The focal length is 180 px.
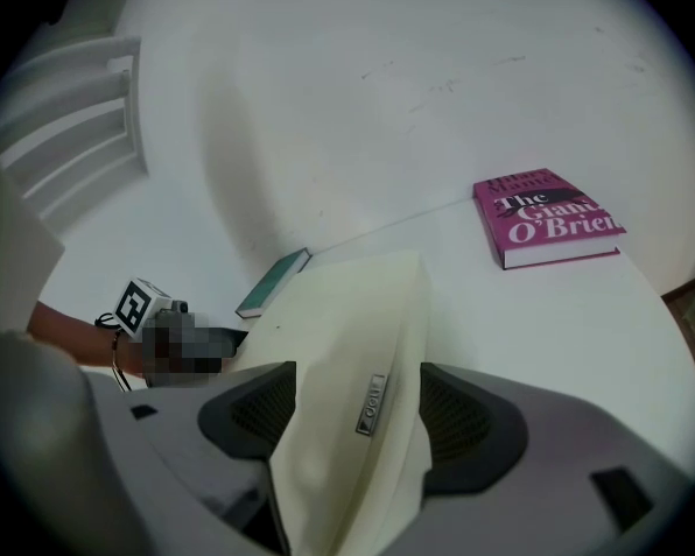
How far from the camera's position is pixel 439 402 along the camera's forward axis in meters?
0.063

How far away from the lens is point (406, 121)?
0.847 ft

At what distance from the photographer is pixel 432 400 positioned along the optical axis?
0.068m

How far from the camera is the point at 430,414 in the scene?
6.6 centimetres

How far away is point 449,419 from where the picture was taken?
53mm

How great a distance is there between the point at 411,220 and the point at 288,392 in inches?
15.60

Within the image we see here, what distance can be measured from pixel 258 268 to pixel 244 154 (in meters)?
0.474

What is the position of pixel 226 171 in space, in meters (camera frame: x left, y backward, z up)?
(0.384, -0.444, 0.333)

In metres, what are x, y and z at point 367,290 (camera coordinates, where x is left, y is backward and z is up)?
(-0.016, -0.139, -0.010)

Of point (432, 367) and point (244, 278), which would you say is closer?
point (432, 367)

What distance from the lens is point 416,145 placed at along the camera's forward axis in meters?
0.283

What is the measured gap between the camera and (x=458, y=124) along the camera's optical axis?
0.746ft

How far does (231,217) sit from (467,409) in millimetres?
762

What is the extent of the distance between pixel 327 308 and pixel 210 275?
854 millimetres

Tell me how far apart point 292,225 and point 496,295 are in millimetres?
524

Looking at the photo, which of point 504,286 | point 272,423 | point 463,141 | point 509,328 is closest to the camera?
point 272,423

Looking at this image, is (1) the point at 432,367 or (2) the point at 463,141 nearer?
(1) the point at 432,367

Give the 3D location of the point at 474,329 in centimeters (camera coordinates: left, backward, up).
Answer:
(-12.2, -14.5, -5.0)

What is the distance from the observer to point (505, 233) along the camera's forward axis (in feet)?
0.530

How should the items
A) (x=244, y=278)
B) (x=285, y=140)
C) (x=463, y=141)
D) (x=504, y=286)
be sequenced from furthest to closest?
(x=244, y=278), (x=285, y=140), (x=463, y=141), (x=504, y=286)

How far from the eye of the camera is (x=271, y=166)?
0.402m

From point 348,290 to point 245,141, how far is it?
517 millimetres

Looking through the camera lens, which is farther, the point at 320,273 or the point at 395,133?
the point at 395,133
